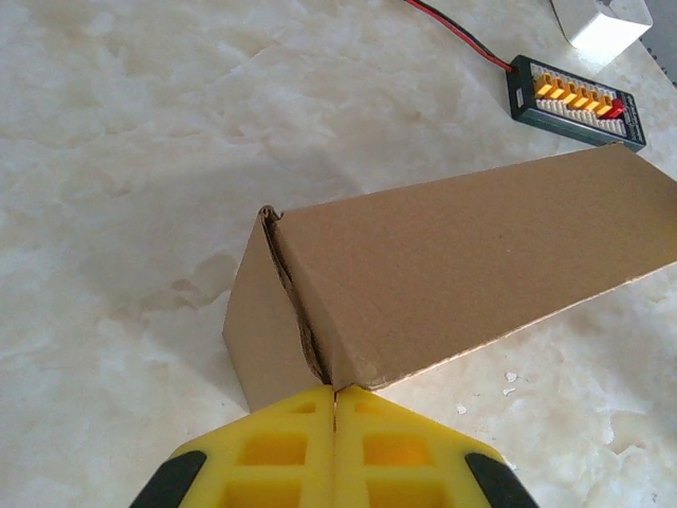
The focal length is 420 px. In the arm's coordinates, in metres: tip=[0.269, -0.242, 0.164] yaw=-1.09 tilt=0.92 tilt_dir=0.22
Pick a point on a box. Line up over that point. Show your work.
Box: pixel (365, 291)
Going straight down, the gripper lands at: (243, 428)
Error right in the image: about 0.007 m
Error up in the image: about 0.028 m
Image right, in the arm's axes = (cos(yaw), sin(yaw)) = (cos(-1.09), sin(-1.09)) = (0.462, -0.887)
Image up, in the arm's axes = (-sin(yaw), cos(yaw)) = (0.887, 0.462)
Move = error right * image right + error up * image up = 0.007 * (0.462, -0.887) + 0.028 * (0.887, 0.462) = (0.028, 0.007) m
New position = tip + move = (0.269, -0.242) + (0.028, 0.007) = (0.297, -0.235) m
Length of the move = sqrt(0.028^2 + 0.007^2) = 0.029 m
Lined up already (within 0.02 m)? 0.029 >= 0.02, so no
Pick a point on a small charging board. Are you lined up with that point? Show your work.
Small charging board: pixel (563, 103)
Going straight down, the gripper lands at: (243, 428)
Error right in the image: about 0.266 m
Error up in the image: about 0.287 m
Image right, in the arm's axes = (cos(yaw), sin(yaw)) = (cos(-1.09), sin(-1.09)) = (0.462, -0.887)
Image up, in the arm's axes = (-sin(yaw), cos(yaw)) = (0.887, 0.462)
Move = error right * image right + error up * image up = 0.266 * (0.462, -0.887) + 0.287 * (0.887, 0.462) = (0.377, -0.103) m
New position = tip + move = (0.269, -0.242) + (0.377, -0.103) = (0.646, -0.345) m
Length of the move = sqrt(0.377^2 + (-0.103)^2) = 0.391 m
Lined up (within 0.02 m)? 0.391 >= 0.02, so no
